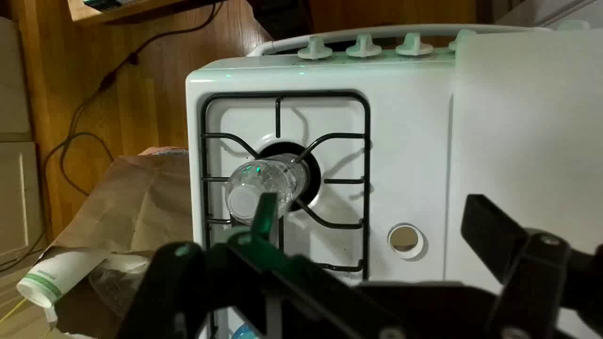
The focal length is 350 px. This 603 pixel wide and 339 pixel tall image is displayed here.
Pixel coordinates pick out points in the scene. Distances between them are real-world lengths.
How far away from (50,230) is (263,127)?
64.76 inches

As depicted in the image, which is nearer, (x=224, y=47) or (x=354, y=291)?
(x=354, y=291)

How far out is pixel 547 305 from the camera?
3.15 inches

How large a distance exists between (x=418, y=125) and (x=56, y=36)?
1688 mm

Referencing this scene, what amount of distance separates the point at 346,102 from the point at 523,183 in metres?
0.241

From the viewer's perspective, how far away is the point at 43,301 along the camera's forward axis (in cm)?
54.0

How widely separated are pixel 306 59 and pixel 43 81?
5.200 ft

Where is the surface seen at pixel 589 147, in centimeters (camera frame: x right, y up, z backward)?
(34.0, 2.8, -41.1)

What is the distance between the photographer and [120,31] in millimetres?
1434

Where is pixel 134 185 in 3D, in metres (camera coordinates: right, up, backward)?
(-0.355, -0.030, -0.724)

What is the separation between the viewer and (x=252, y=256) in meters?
0.106

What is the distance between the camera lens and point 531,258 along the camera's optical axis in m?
0.098

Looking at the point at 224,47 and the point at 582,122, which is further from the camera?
the point at 224,47

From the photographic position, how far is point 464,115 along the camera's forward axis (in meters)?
0.432

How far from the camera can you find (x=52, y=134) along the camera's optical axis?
1565mm

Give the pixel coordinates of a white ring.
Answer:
(406, 241)

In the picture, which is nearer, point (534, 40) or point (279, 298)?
point (279, 298)

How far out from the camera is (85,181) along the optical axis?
1.563 meters
